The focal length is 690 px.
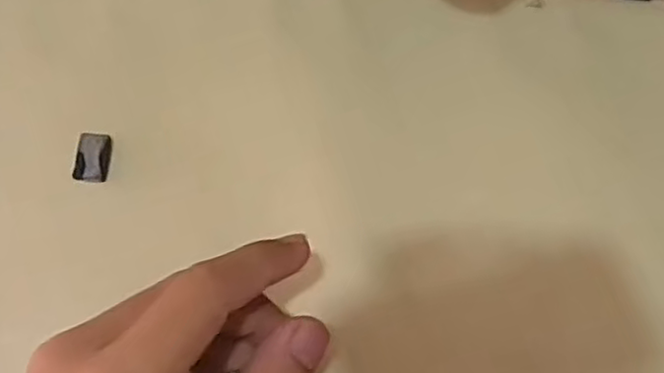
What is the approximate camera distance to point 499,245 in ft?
1.031

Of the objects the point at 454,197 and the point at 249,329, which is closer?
the point at 249,329

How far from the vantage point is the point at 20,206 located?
28.4 centimetres

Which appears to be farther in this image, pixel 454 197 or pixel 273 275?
pixel 454 197

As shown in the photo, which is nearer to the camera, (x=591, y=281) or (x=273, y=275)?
(x=273, y=275)

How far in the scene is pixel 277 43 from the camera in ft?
1.151

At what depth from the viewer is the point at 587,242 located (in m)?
0.325

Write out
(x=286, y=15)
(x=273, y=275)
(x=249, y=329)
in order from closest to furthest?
(x=273, y=275) < (x=249, y=329) < (x=286, y=15)

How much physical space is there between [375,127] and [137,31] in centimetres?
12.9

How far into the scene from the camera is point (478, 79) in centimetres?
35.9

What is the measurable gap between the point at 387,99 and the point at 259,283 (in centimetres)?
15.0

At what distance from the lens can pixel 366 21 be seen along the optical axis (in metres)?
0.367

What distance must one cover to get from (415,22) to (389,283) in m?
0.150

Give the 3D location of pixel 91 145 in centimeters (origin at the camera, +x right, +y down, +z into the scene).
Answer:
(-10.7, -1.8, 29.5)

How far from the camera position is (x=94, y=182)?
29.3 cm

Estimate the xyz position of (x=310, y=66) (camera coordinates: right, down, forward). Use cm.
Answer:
(-1.2, -6.1, 34.8)

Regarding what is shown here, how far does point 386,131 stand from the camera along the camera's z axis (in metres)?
0.334

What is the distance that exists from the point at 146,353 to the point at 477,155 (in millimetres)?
196

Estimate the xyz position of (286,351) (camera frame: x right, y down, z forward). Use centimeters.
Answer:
(-1.5, 5.1, 22.2)

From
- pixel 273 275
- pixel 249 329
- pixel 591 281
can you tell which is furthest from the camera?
pixel 591 281

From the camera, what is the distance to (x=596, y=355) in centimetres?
29.6

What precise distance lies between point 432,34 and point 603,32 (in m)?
0.096

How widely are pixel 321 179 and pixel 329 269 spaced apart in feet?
0.144
